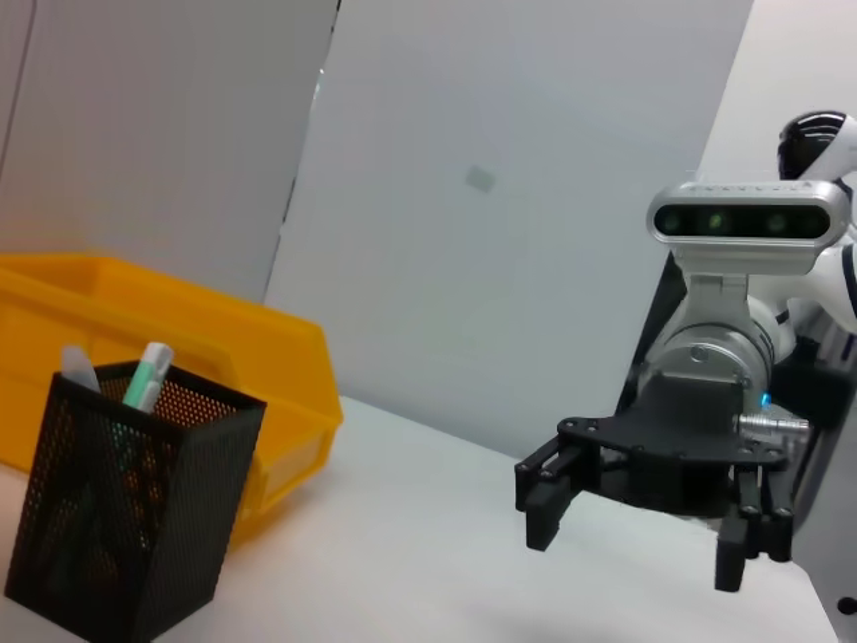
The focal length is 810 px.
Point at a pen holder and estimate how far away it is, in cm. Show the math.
Location: (122, 515)
Endpoints: (32, 466), (234, 522)
Size in pixels = √((234 − 32)² + (522 − 466)²) = 210 px
Actual size ≈ 9.8 cm
Distance from the camera = focal length × actual size ÷ size in pixels = 810 × 9.8 ÷ 210 = 37.8 cm
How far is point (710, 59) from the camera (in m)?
0.789
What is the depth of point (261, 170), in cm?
81.5
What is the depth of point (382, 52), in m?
0.855
